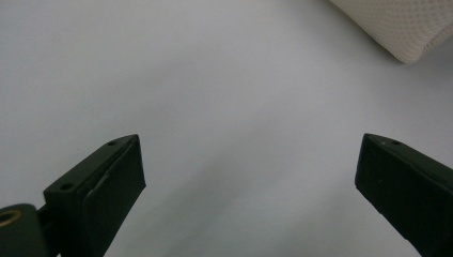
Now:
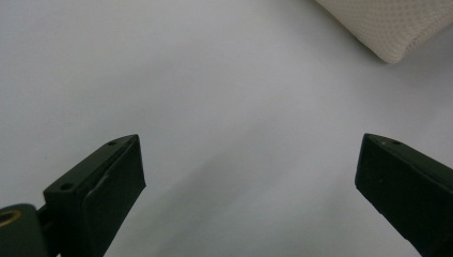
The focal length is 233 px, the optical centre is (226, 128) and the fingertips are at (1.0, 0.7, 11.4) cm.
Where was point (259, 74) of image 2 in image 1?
[269, 74]
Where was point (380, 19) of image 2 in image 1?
[397, 21]
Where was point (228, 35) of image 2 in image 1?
[238, 37]
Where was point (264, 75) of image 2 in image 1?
[275, 75]
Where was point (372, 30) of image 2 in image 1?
[389, 30]
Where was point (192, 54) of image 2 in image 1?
[202, 55]
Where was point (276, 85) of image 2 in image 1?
[287, 84]
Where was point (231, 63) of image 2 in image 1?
[241, 64]
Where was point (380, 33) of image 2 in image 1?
[397, 34]
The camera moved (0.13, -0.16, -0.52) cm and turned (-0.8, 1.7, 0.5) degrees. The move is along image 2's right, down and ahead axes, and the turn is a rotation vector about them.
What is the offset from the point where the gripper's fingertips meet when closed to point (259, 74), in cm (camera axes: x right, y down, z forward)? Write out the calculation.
Match in image 1: (269, 74)
Lens distortion: small
With the camera's turn undone = (269, 74) rotated by (0.8, -1.7, -0.5) degrees = (262, 70)
Shift in y = 70 − 74 = -4 px, too small to triangulate
Depth by eye ≈ 18.5 cm
Right of the camera = (x − centre x) × depth / focal length = (259 − 226) × 18.5 / 233 = 2.6 cm
Down from the camera = (y − centre y) × depth / focal length = (74 − 128) × 18.5 / 233 = -4.3 cm
Offset = (right, down, depth) − fingertips = (2.6, -4.3, 18.5) − (1.0, 0.7, 11.4) = (1.6, -5.0, 7.1) cm
Between the fingers? no
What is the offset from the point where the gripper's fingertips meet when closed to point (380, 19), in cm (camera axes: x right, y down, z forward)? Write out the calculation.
Match in image 1: (397, 21)
Lens distortion: small
With the camera's turn undone = (397, 21) rotated by (0.8, -1.7, -0.5) degrees = (387, 18)
Shift in x = 387 − 380 = 7 px, too small to triangulate
Depth by eye ≈ 17.4 cm
Right of the camera ≈ 11.7 cm
Down from the camera ≈ -8.2 cm
Offset = (right, down, depth) − fingertips = (11.7, -8.2, 17.4) − (1.0, 0.7, 11.4) = (10.7, -8.9, 6.0) cm
Between the fingers? no
